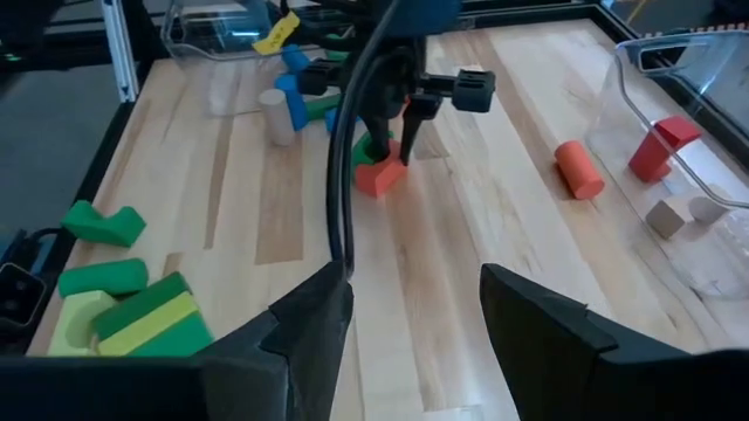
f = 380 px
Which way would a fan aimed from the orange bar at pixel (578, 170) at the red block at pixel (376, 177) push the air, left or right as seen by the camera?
left

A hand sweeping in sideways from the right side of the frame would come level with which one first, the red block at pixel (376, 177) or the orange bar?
the orange bar

